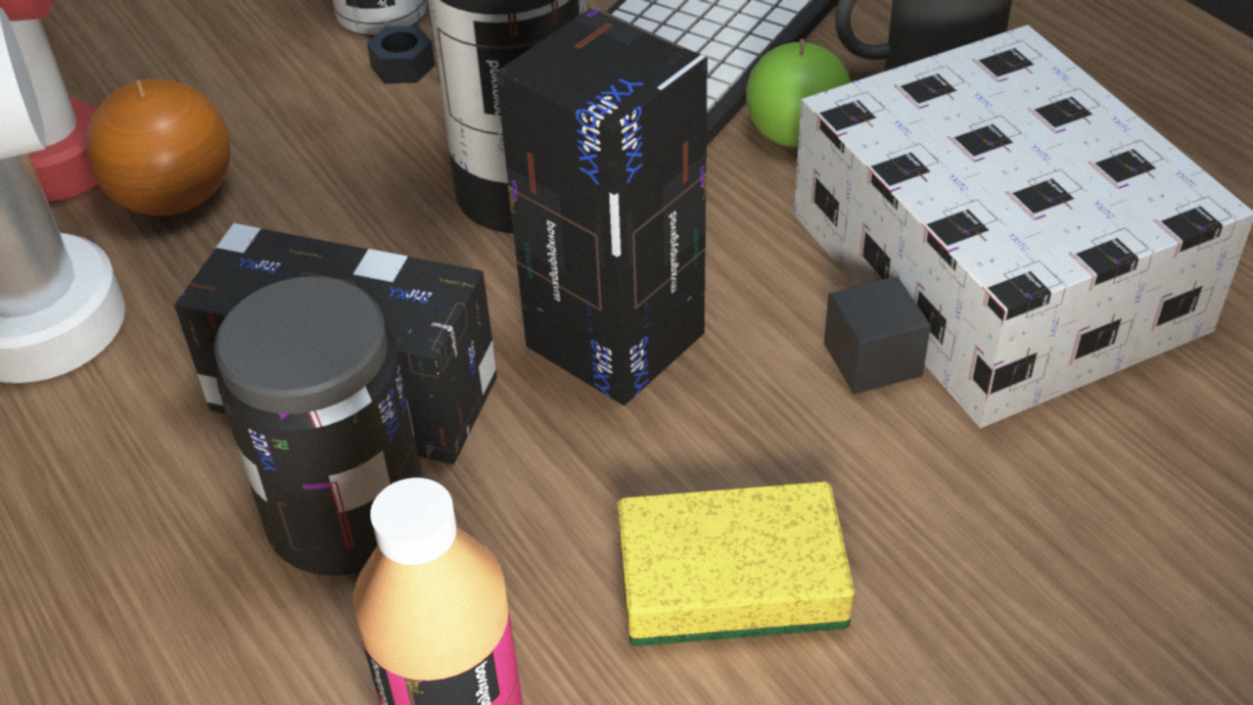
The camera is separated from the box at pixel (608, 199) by 28.0 inches.
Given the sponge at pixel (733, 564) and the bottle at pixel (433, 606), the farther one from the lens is the sponge.
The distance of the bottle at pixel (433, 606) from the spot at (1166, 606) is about 14.2 inches.
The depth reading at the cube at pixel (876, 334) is 31.0 inches.
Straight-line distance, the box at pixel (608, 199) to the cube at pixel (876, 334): 6.7 inches.
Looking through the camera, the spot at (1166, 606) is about 28.1 inches away.
